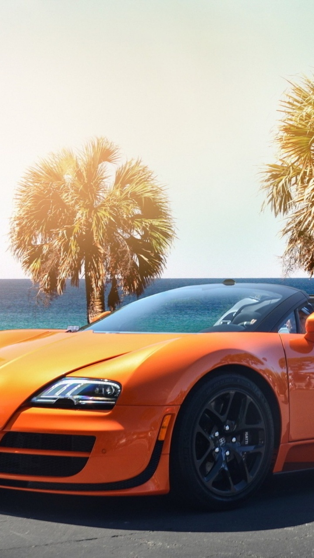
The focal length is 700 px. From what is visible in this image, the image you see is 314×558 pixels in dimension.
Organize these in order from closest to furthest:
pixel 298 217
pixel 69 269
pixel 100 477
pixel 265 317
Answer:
pixel 100 477
pixel 265 317
pixel 298 217
pixel 69 269

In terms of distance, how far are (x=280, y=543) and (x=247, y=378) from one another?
103 cm

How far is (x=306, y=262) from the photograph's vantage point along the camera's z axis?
606 inches

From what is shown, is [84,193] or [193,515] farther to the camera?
[84,193]

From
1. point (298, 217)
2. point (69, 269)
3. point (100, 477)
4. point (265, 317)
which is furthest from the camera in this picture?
point (69, 269)

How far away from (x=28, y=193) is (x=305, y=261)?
8.09 metres

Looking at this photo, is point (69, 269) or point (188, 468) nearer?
point (188, 468)

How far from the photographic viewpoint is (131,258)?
19.7 m

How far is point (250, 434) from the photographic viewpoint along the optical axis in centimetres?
397

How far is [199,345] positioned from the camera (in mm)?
3928

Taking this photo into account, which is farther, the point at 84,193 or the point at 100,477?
the point at 84,193

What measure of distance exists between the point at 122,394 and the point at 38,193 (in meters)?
16.4

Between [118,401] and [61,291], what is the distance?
53.1 ft

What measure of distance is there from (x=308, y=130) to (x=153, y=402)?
10199mm

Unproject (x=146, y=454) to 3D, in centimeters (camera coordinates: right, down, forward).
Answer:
(-5, 88, 354)

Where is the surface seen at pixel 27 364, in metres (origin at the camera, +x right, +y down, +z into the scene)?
(-0.72, 0.47, 3.91)

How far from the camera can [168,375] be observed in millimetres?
3691

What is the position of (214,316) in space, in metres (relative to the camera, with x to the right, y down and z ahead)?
(0.38, 0.25, 4.71)

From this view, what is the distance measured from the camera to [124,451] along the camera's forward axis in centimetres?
349

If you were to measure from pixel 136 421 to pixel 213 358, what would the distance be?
60cm

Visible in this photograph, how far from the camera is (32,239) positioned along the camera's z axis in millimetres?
19578

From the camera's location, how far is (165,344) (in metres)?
3.90

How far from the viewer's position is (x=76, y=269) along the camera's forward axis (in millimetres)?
19625
